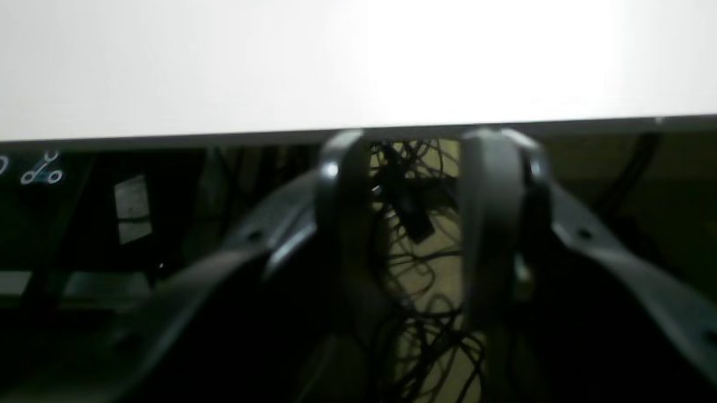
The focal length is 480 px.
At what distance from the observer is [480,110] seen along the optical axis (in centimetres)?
14.2

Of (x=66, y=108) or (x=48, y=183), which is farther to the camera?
(x=48, y=183)

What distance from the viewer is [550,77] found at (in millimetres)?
141

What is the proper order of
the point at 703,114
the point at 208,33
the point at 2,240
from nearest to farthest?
the point at 703,114, the point at 208,33, the point at 2,240

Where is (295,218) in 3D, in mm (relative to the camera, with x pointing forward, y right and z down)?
(92, -11, 3)

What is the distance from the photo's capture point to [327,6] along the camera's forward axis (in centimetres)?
17.9

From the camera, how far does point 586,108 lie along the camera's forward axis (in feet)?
0.439

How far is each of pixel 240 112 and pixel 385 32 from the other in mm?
56

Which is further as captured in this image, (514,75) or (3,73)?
(3,73)

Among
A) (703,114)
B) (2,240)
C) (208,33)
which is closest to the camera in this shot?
(703,114)

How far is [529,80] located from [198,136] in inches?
4.36

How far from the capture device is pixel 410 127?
14.8cm

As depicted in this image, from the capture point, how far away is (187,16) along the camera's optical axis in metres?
0.196

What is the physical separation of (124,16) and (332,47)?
0.095 metres

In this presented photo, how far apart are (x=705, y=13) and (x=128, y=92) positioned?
7.78 inches

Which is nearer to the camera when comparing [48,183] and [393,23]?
[393,23]

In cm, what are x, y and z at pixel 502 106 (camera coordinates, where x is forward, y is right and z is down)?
(14.1, 4.4, -2.9)

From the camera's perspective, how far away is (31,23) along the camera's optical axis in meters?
0.220

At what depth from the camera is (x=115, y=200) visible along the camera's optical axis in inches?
26.78

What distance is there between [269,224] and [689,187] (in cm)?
88.7

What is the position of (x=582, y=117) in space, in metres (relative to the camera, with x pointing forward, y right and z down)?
(0.133, 0.066, -0.025)

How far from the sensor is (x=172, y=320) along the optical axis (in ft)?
0.233

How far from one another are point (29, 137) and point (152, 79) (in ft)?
0.159
